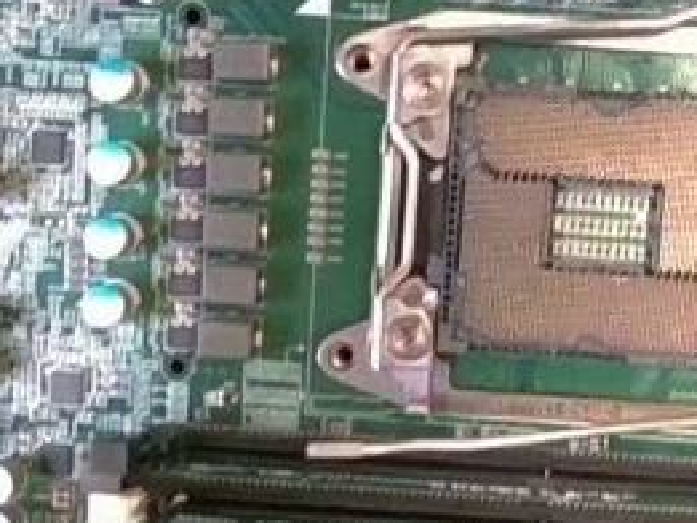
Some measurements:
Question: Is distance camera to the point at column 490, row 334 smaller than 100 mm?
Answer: No.

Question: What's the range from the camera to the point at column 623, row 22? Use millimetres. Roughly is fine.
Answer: I'd estimate 195 mm.

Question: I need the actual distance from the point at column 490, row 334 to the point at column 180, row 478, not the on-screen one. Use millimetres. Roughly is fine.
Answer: Straight line: 65 mm.

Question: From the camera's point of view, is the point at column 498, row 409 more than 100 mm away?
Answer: Yes.

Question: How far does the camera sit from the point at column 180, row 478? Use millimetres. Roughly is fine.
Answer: About 201 mm.

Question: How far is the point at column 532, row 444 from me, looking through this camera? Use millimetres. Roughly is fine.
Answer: About 198 mm.

